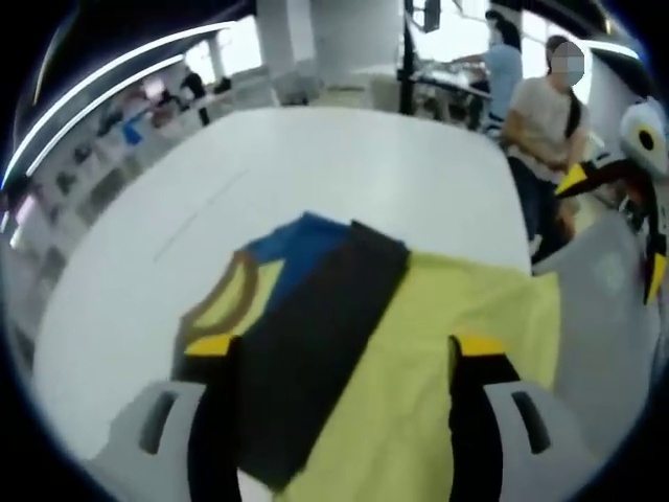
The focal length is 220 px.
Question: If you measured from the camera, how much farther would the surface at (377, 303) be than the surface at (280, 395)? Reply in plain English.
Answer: 5.5 cm behind.

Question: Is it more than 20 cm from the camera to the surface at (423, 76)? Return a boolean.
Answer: True

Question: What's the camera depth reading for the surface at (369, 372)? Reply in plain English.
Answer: Its depth is about 18.5 cm.

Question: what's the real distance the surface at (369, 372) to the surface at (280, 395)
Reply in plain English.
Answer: It comes to 8.8 cm.

